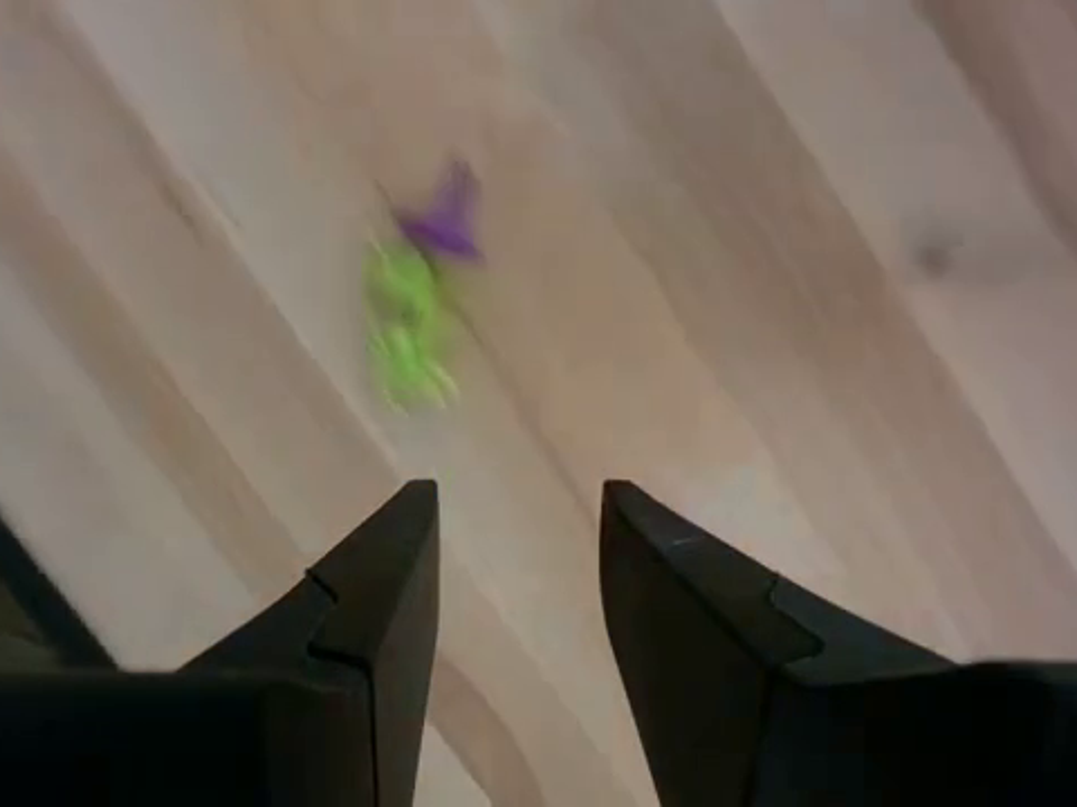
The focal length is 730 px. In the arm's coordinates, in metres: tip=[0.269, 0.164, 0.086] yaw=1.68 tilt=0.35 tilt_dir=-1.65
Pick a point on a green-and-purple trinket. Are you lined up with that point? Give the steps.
Green-and-purple trinket: pixel (413, 303)
Where the gripper would land: (622, 381)
Offset right in the picture: about -0.052 m
Offset up in the picture: about 0.018 m
Picture right, in the arm's axes = (cos(yaw), sin(yaw)) = (cos(1.68), sin(1.68)) = (-0.109, 0.994)
Picture up, in the arm's axes = (-sin(yaw), cos(yaw)) = (-0.994, -0.109)
Move = offset right * picture right + offset up * picture up = -0.052 * (-0.109, 0.994) + 0.018 * (-0.994, -0.109) = (-0.012, -0.054) m
Target = tip + move = (0.269, 0.164) + (-0.012, -0.054) = (0.257, 0.110) m
Distance to move = sqrt((-0.012)^2 + (-0.054)^2) = 0.055 m
Lined up (within 0.02 m)? 0.055 >= 0.02, so no
